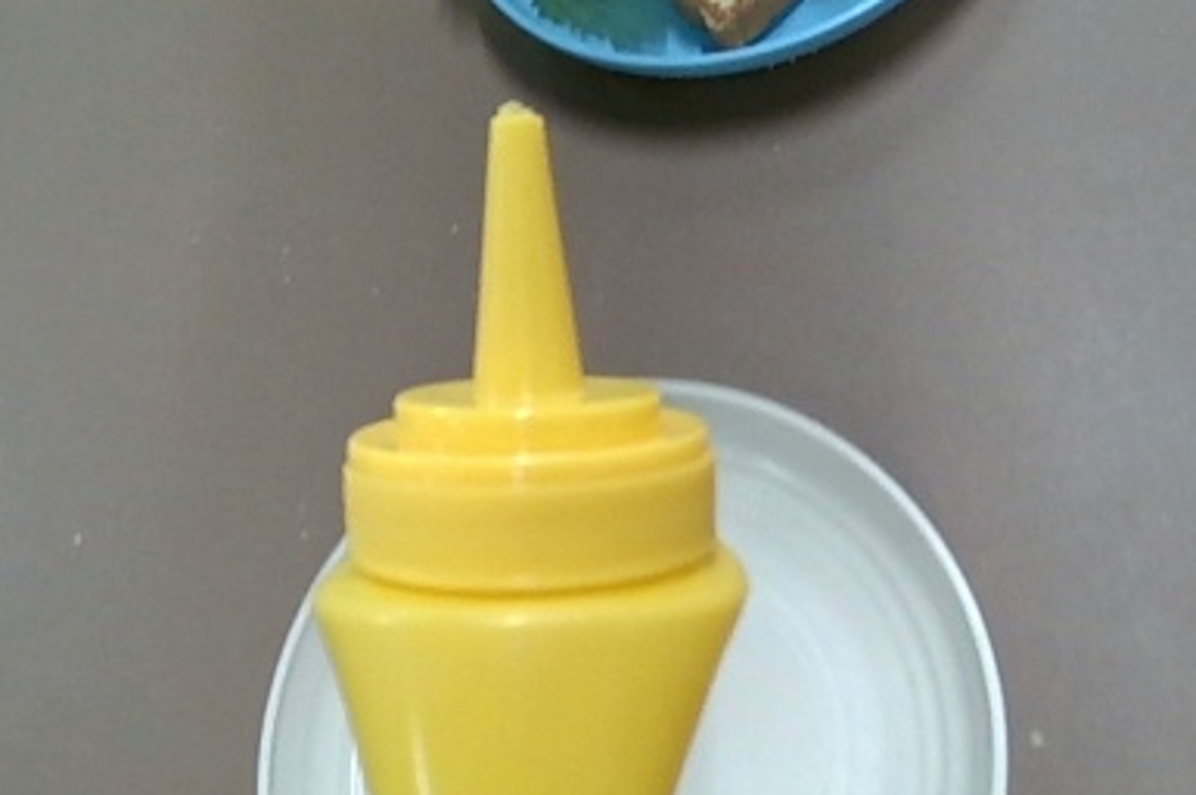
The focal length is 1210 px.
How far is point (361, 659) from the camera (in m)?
0.107
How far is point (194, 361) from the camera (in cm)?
41.9
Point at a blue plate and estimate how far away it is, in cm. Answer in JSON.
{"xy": [629, 29], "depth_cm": 40.4}
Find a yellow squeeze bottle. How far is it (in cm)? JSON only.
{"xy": [532, 600], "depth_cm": 10.3}
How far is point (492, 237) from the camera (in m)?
0.114
